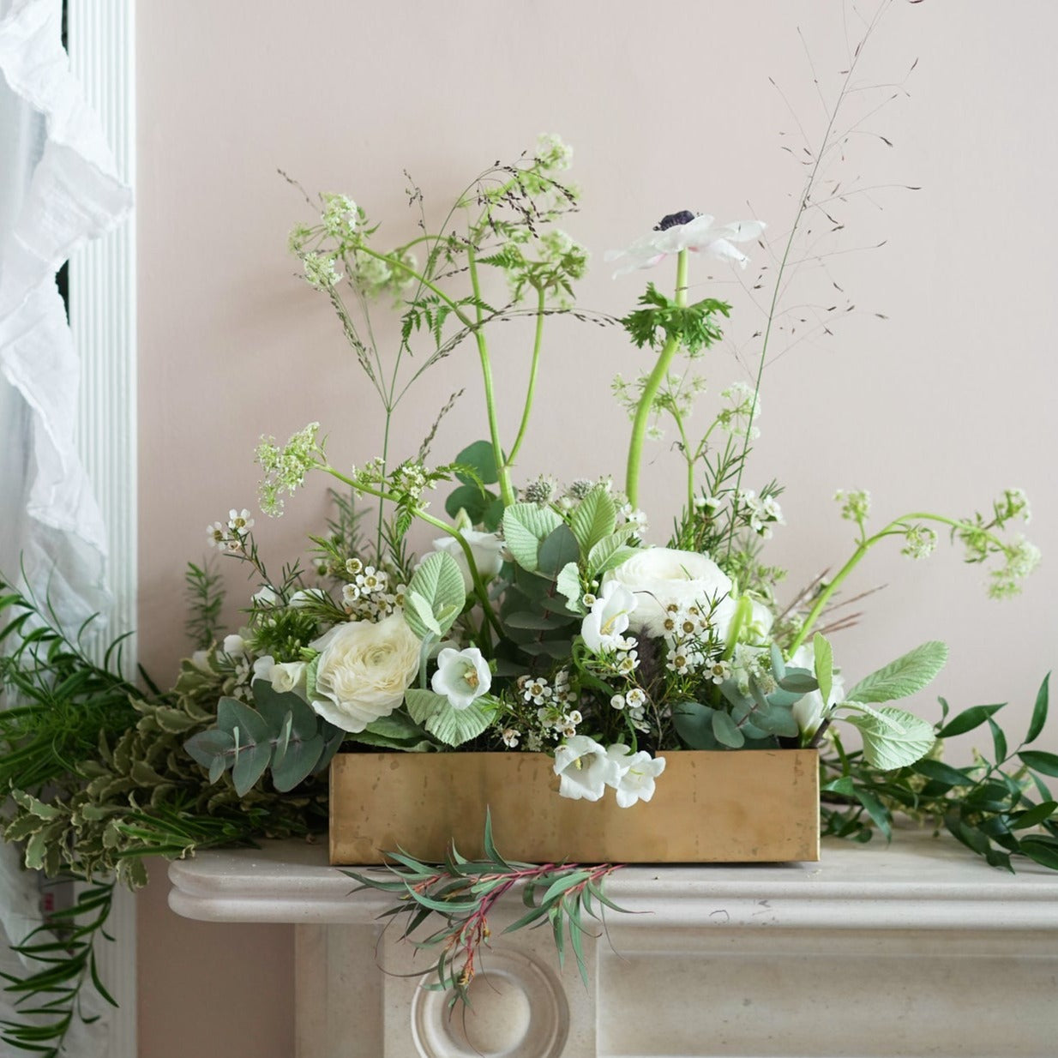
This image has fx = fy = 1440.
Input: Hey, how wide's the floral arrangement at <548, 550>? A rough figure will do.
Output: 40 centimeters
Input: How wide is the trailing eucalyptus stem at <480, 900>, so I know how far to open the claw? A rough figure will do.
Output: 14 centimeters
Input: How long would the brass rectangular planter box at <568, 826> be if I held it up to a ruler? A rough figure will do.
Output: 27 centimeters
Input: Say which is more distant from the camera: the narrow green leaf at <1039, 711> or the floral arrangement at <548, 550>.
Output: the narrow green leaf
